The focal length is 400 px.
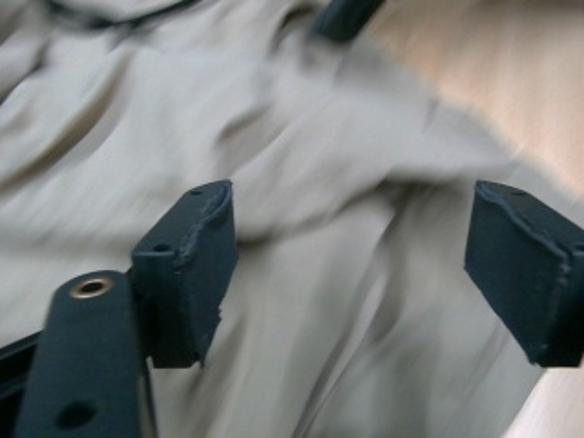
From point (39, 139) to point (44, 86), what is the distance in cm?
4.6

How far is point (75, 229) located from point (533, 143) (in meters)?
0.23

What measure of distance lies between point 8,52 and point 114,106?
0.10 meters

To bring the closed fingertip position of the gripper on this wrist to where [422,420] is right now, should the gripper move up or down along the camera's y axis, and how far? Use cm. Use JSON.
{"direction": "down", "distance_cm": 6.6}

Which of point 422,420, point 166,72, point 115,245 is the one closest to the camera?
point 422,420

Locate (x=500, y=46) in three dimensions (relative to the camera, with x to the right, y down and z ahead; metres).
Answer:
(0.126, -0.104, 0.227)

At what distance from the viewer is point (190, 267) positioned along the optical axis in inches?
3.07

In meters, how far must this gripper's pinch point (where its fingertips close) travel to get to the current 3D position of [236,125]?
0.12

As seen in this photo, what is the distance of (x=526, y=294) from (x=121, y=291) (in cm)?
7.9

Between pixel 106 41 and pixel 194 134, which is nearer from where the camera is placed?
pixel 194 134

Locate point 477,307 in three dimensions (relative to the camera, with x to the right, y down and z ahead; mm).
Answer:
(74, 35, 151)

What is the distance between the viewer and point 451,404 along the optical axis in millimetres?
132

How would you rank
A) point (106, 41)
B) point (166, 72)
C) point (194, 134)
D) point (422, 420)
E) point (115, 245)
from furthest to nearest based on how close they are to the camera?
point (106, 41) → point (166, 72) → point (194, 134) → point (115, 245) → point (422, 420)

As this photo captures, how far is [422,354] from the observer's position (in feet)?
0.47

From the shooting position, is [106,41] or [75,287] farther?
[106,41]

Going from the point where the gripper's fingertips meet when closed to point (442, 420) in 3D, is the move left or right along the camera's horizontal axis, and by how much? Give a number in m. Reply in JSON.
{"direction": "right", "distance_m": 0.031}

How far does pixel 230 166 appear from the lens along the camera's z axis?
0.644ft

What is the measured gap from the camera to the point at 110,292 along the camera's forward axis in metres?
0.07

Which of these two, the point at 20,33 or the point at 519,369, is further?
the point at 20,33

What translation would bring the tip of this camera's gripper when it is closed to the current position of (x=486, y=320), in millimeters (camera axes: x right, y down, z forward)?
(56, 37, 37)

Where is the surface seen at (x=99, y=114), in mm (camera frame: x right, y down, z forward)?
(-108, -59, 232)

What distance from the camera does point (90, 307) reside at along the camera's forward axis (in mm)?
70

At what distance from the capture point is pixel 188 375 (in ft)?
0.47

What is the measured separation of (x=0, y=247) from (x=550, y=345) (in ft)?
0.74

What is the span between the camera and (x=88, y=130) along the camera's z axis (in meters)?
0.23

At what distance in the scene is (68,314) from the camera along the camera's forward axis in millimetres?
68

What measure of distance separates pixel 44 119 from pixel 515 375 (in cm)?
26.4
